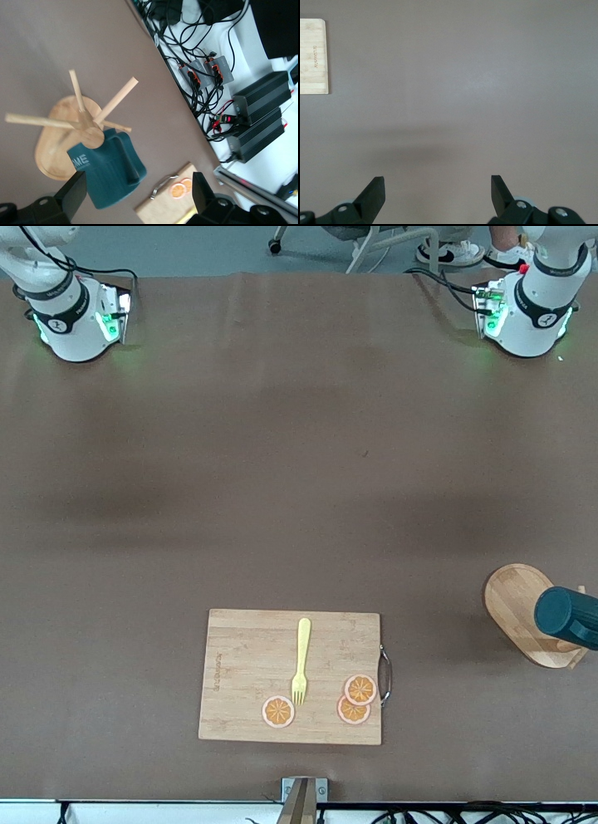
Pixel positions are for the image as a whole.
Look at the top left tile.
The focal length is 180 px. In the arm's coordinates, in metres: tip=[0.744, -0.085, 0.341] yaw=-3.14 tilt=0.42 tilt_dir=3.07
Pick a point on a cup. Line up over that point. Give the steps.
Cup: pixel (109, 170)
Going straight down, the gripper lands at: (122, 160)
Error right in the picture ≈ -0.016 m
Error up in the picture ≈ -0.008 m
Picture right, in the arm's axes = (cos(yaw), sin(yaw)) = (cos(-3.14), sin(-3.14)) = (-1.000, -0.002)
Picture up, in the arm's axes = (-sin(yaw), cos(yaw)) = (0.002, -1.000)
Move = error right × picture right + error up × picture up = -0.016 × (-1.000, -0.002) + (-0.008) × (0.002, -1.000) = (0.016, 0.008) m
New position = tip + move = (0.744, -0.085) + (0.016, 0.008) = (0.760, -0.077) m
Length of the move = √(0.016² + 0.008²) = 0.018 m
Lined up already (within 0.02 m)? 0.018 < 0.02, so yes
